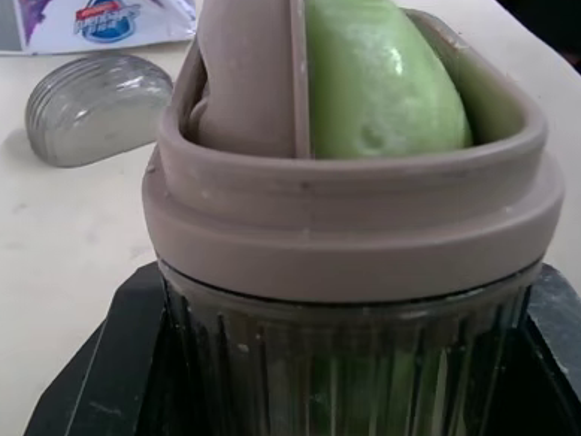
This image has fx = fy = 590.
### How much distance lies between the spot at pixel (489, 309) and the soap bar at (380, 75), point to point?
I'd say 2.7 centimetres.

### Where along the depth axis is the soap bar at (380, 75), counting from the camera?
I'd estimate 6.3 centimetres.

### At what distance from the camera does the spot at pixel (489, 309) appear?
Its depth is about 6.1 centimetres.

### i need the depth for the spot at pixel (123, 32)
That's 32.9 centimetres.

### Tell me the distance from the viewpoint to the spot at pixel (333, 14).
It's roughly 6.5 centimetres from the lens.

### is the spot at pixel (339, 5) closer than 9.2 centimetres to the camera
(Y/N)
Y.

